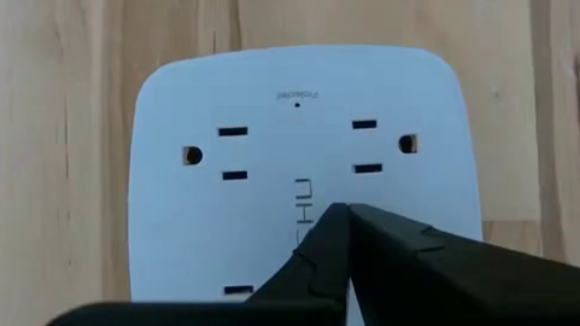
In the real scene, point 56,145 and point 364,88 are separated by 11.8 cm, point to point.
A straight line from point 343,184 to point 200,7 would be 9.2 cm long.
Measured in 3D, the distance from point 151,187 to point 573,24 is 16.2 cm.
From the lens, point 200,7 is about 15.0 cm away.
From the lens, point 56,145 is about 15.1 cm away.
